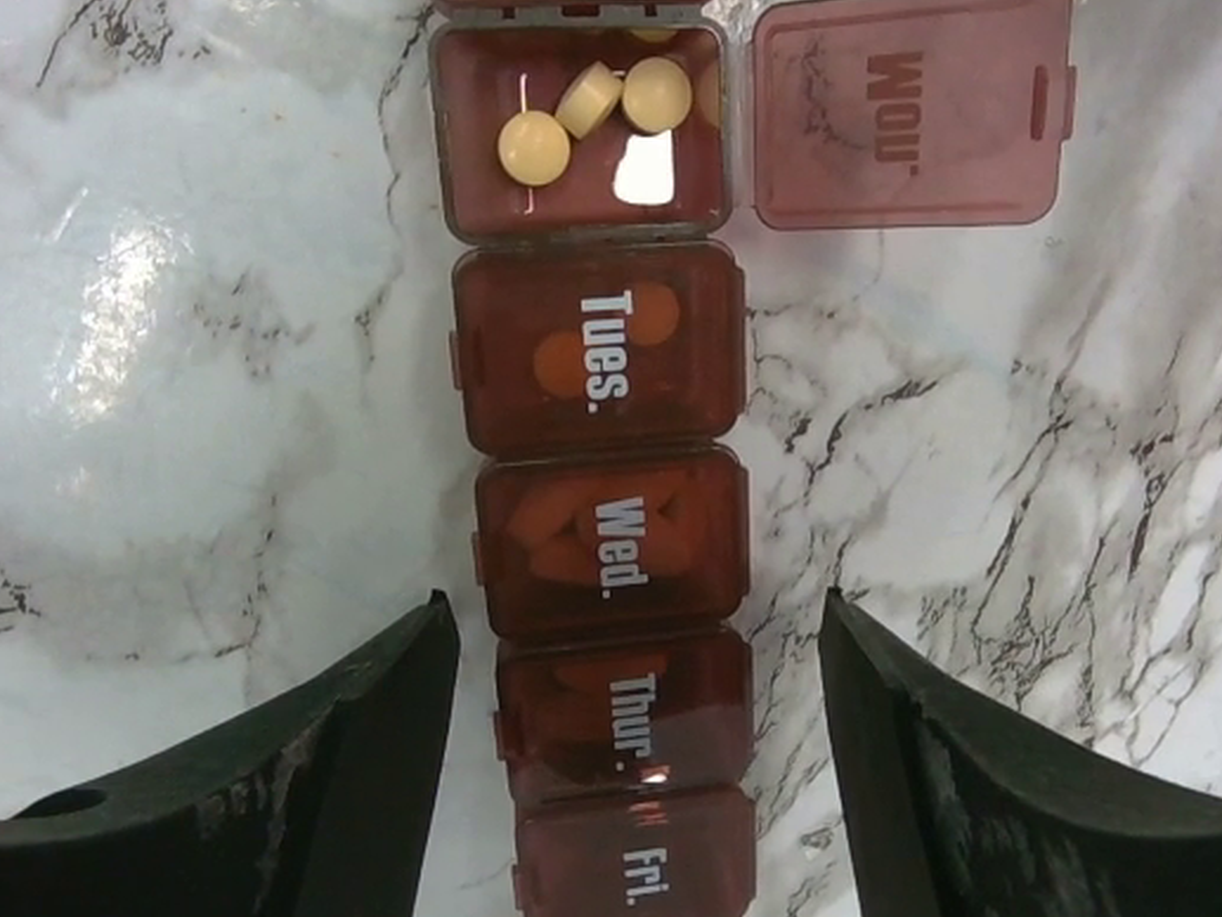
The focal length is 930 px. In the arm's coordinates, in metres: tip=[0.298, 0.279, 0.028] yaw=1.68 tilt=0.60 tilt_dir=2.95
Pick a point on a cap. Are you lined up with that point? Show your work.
Cap: pixel (648, 717)
Spot straight below the gripper: (635, 626)
Error right in the image ≈ 0.001 m
Error up in the image ≈ -0.012 m
Image right, in the arm's axes = (cos(yaw), sin(yaw)) = (cos(1.68), sin(1.68)) = (-0.109, 0.994)
Image up, in the arm's axes = (-sin(yaw), cos(yaw)) = (-0.994, -0.109)
Move = error right × image right + error up × image up = 0.001 × (-0.109, 0.994) + (-0.012) × (-0.994, -0.109) = (0.012, 0.002) m
Goal = tip + move = (0.298, 0.279) + (0.012, 0.002) = (0.310, 0.281) m
Distance to move = √(0.012² + 0.002²) = 0.012 m
Lined up (within 0.02 m)? 0.012 < 0.02, so yes
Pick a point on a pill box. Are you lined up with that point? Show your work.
Pill box: pixel (596, 346)
Spot straight below the gripper: (635, 626)
Error right in the image ≈ -0.005 m
Error up in the image ≈ 0.046 m
Image right, in the arm's axes = (cos(yaw), sin(yaw)) = (cos(1.68), sin(1.68)) = (-0.109, 0.994)
Image up, in the arm's axes = (-sin(yaw), cos(yaw)) = (-0.994, -0.109)
Move = error right × image right + error up × image up = -0.005 × (-0.109, 0.994) + 0.046 × (-0.994, -0.109) = (-0.045, -0.010) m
Goal = tip + move = (0.298, 0.279) + (-0.045, -0.010) = (0.253, 0.269) m
Distance to move = √((-0.045)² + (-0.010)²) = 0.046 m
Lined up (within 0.02 m)? 0.046 ≥ 0.02, so no
